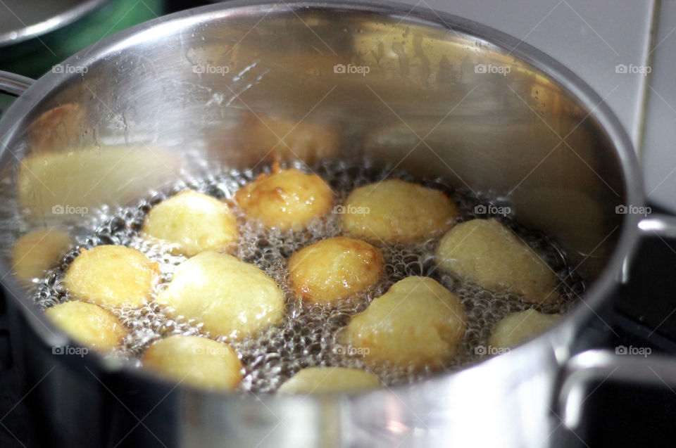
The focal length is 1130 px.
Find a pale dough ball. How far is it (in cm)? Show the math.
Location: (223, 295)
Edges: (170, 283), (282, 309)
Size in the image = √((282 − 170)² + (309 − 283)²) = 115 px
True size ≈ 4.8 cm
Distance = focal length × true size ÷ size in the image = 1130 × 4.8 ÷ 115 = 47.2 cm
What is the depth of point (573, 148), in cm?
46.8
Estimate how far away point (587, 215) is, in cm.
47.2
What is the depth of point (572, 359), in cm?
37.8
